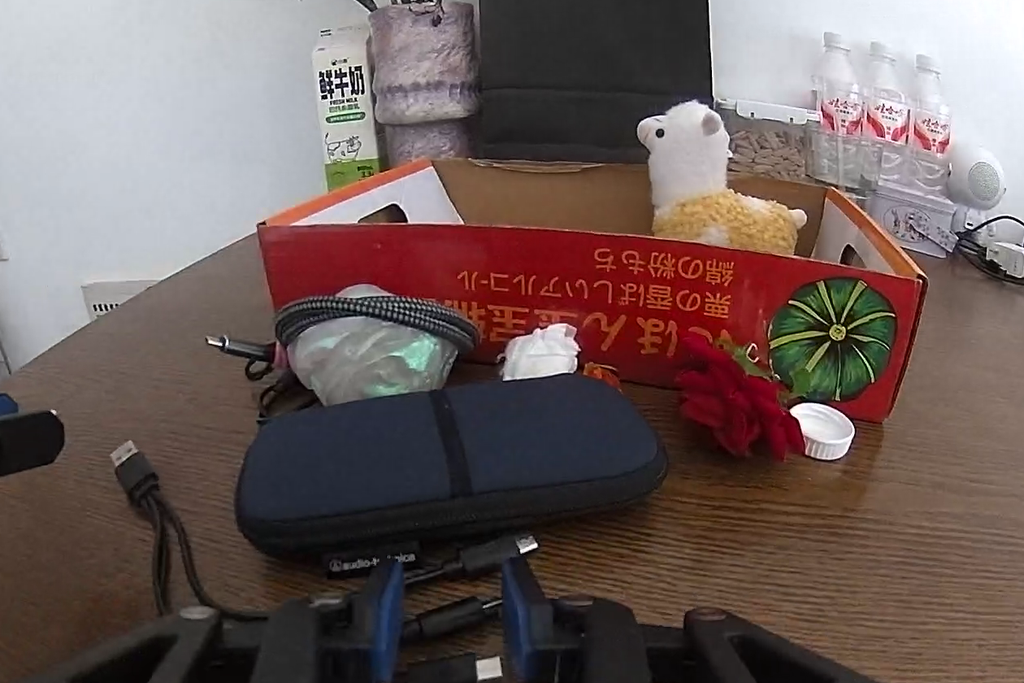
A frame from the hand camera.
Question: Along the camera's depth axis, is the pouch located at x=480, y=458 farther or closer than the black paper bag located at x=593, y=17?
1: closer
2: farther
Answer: 1

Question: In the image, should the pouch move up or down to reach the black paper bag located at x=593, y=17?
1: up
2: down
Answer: 1

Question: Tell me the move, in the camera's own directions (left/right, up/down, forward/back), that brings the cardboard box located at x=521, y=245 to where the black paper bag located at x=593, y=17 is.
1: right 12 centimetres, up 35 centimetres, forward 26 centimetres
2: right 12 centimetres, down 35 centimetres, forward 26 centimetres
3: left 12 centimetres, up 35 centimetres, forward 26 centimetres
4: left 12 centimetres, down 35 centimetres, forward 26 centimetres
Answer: 1

